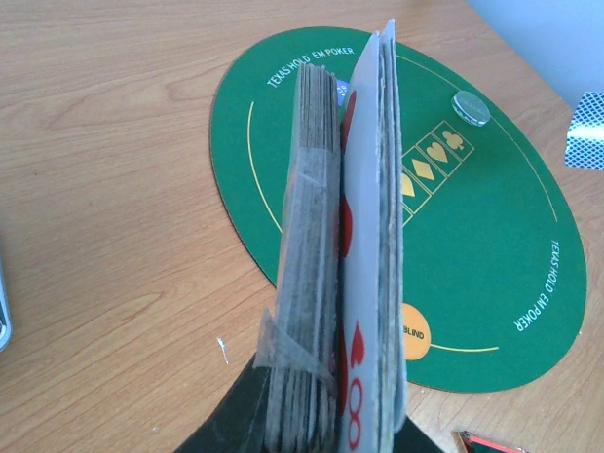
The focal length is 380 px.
Prompt: Tell me the distance between the camera and pixel <243, 162>. I need it in centimeters. Tell me briefly.
Response: Close to 35.3 cm.

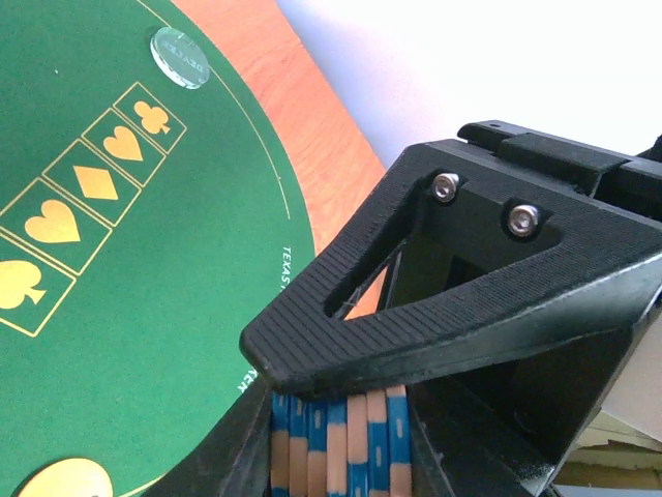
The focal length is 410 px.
Prompt: Tell me the distance between the camera and pixel <177, 340>. I need it in centimeters. Tell me briefly.
Response: Close to 29.9 cm.

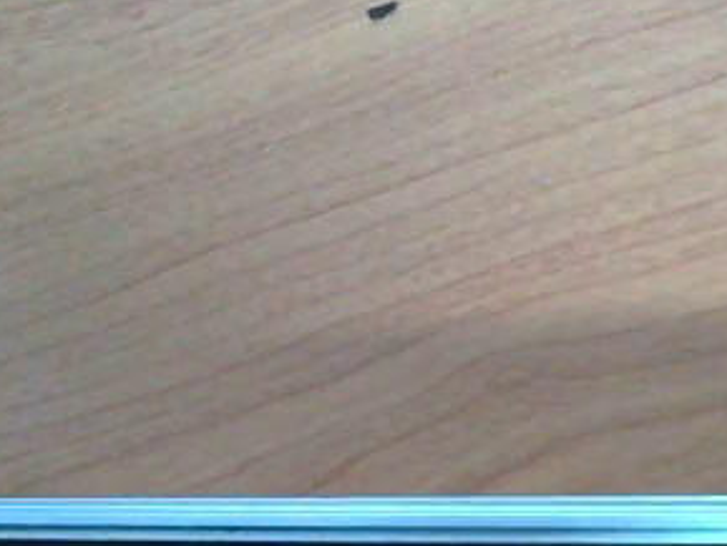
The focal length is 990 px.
Prompt: Tell me the distance between the camera and pixel <189, 280>. I need it in centimeters. Tell me briefly.
Response: Close to 14.7 cm.

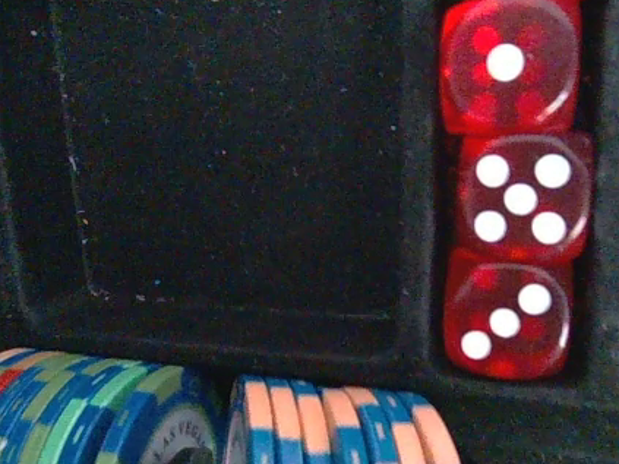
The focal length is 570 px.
Prompt: Tell me the distance between the camera and pixel <505, 18>. I need it in centimeters. Tell me briefly.
Response: Close to 6.8 cm.

